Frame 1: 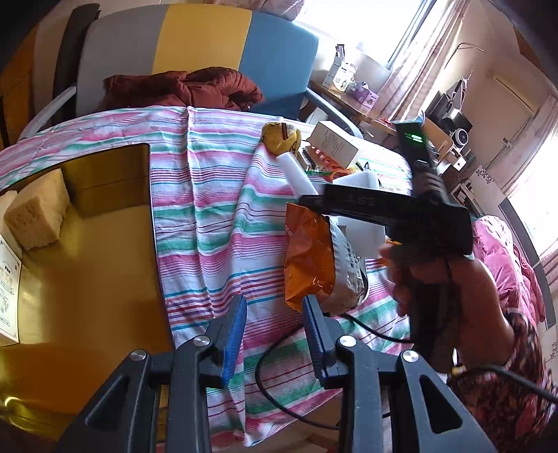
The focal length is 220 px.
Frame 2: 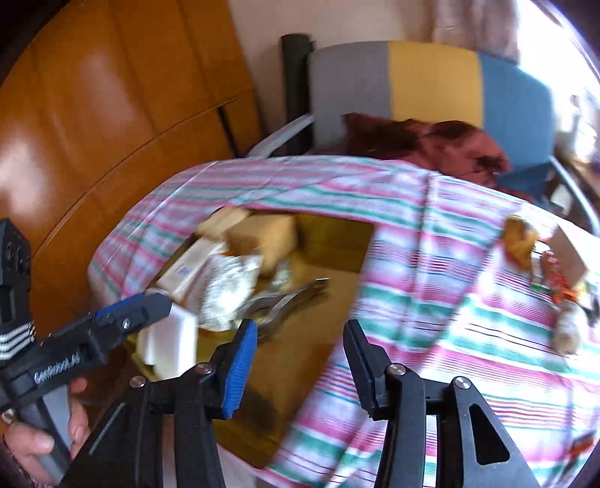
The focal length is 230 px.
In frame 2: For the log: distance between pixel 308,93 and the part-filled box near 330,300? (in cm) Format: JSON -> {"value_cm": 107.0}
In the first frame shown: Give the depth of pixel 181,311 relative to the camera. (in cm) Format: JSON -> {"value_cm": 16.2}
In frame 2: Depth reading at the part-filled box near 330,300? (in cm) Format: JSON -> {"value_cm": 26.8}
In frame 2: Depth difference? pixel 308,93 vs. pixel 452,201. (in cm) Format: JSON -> {"value_cm": 56.8}
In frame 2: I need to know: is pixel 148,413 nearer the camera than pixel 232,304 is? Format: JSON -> {"value": true}
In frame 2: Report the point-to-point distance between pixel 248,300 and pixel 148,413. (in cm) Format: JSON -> {"value_cm": 20.3}
